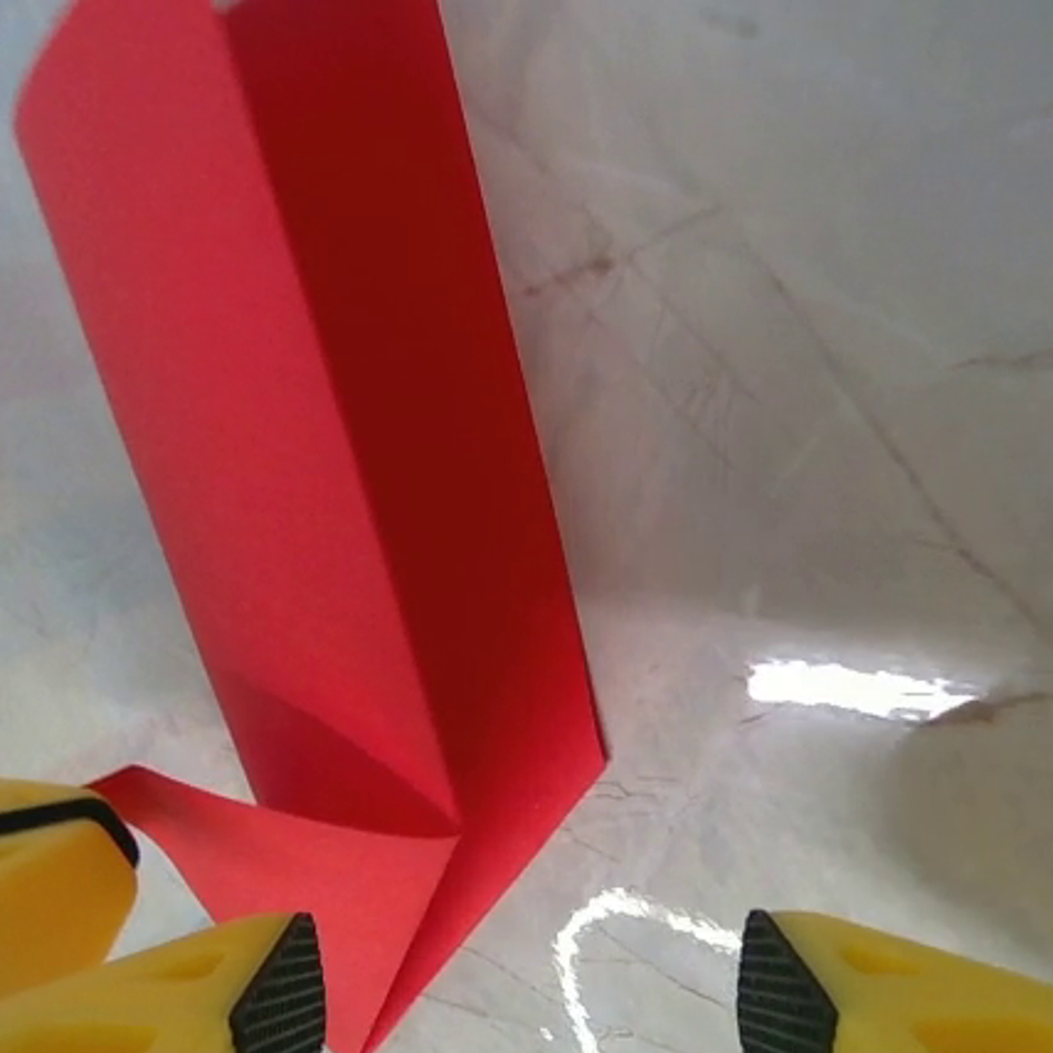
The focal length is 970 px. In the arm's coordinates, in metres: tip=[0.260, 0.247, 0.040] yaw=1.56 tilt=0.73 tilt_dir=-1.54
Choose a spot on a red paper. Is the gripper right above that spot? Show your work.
Red paper: pixel (255, 173)
Going straight down, the gripper lands at: (702, 803)
Error right in the image ≈ -0.041 m
Error up in the image ≈ 0.068 m
Image right, in the arm's axes = (cos(yaw), sin(yaw)) = (cos(1.56), sin(1.56)) = (0.011, 1.000)
Image up, in the arm's axes = (-sin(yaw), cos(yaw)) = (-1.000, 0.011)
Move = error right · image right + error up · image up = -0.041 · (0.011, 1.000) + 0.068 · (-1.000, 0.011) = (-0.068, -0.040) m
New position = tip + move = (0.260, 0.247) + (-0.068, -0.040) = (0.192, 0.207) m
Distance to move = √((-0.068)² + (-0.040)²) = 0.079 m
Lined up (within 0.02 m)? 0.079 ≥ 0.02, so no
